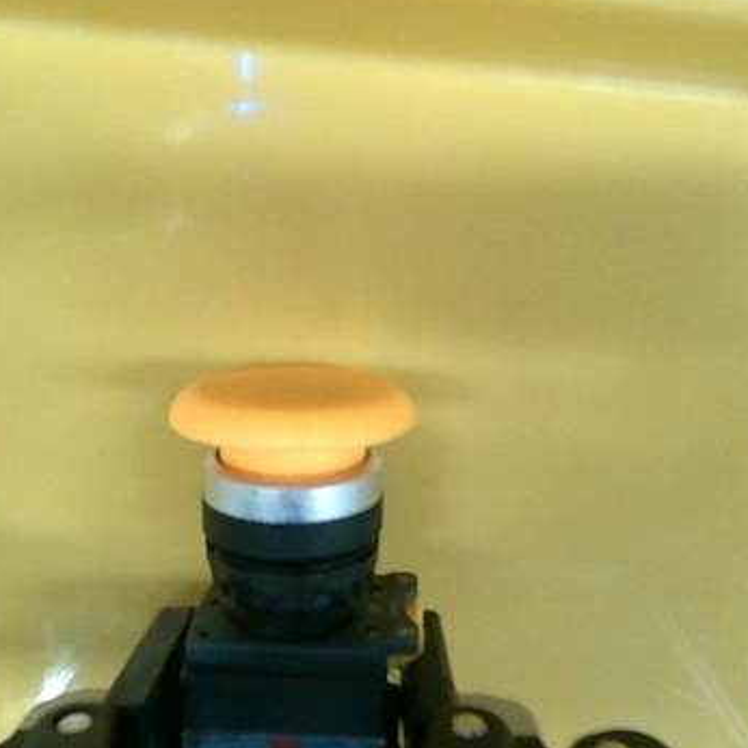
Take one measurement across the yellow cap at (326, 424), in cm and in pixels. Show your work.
Actual size ≈ 3.9 cm
Edges: (171, 424), (411, 424)
Size in the image = 411 − 171 = 240 px
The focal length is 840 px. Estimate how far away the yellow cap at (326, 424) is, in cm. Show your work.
Distance = focal length × actual size ÷ size in the image = 840 × 3.9 ÷ 240 = 13.7 cm
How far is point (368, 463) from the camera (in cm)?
13.9
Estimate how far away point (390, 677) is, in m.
0.133
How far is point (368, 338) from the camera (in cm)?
15.6
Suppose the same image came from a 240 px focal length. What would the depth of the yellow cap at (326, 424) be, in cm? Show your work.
Distance = focal length × actual size ÷ size in the image = 240 × 3.9 ÷ 240 = 3.9 cm
